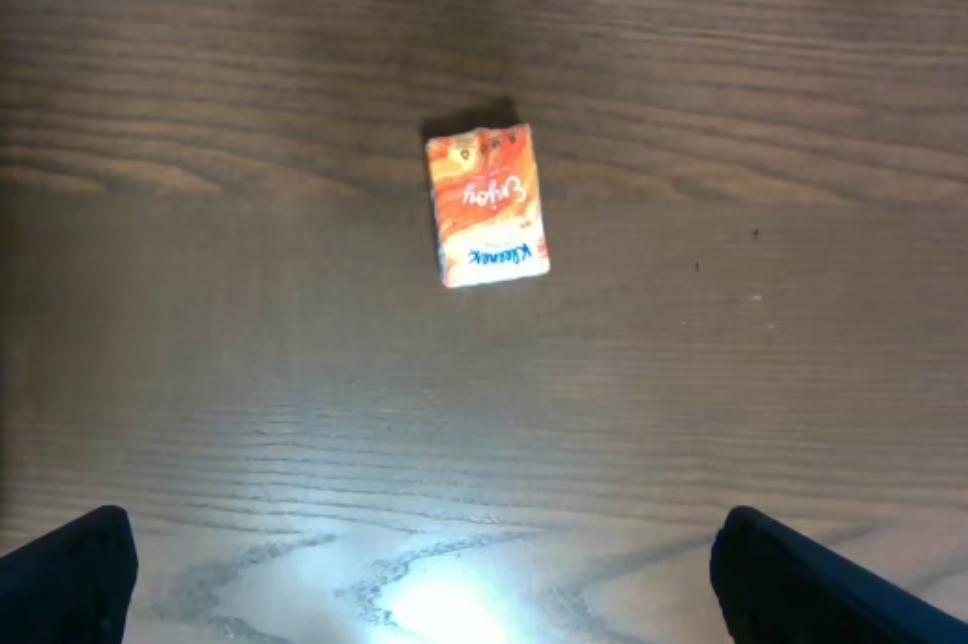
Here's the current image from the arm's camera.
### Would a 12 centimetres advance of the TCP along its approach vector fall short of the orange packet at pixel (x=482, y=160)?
Yes

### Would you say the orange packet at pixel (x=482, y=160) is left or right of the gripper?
Right

